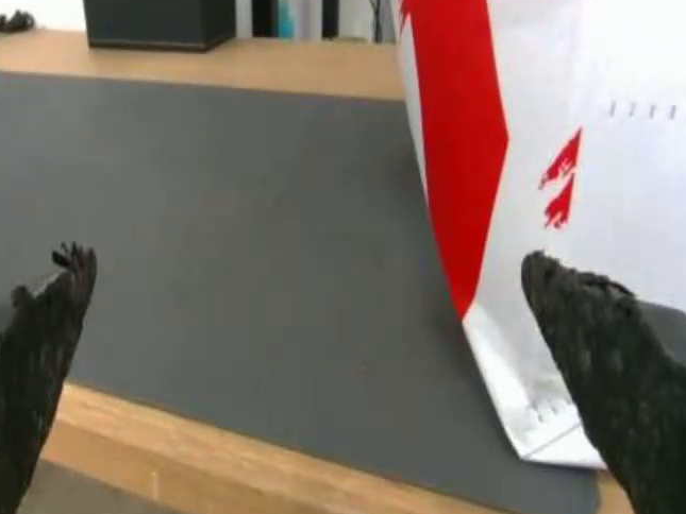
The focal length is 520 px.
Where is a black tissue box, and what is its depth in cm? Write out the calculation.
Pixel: (147, 2)
Edges: (84, 6), (234, 0)
Apparent size = √((234 - 84)² + (6 - 0)²) = 150 px
True size ≈ 22.9 cm
Depth = focal length × true size / apparent size = 520 × 22.9 / 150 = 79.4 cm
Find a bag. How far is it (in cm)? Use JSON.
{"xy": [586, 41], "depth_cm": 15.3}
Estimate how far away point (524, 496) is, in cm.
19.1
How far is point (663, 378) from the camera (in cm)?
8.5
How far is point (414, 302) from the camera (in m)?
0.278
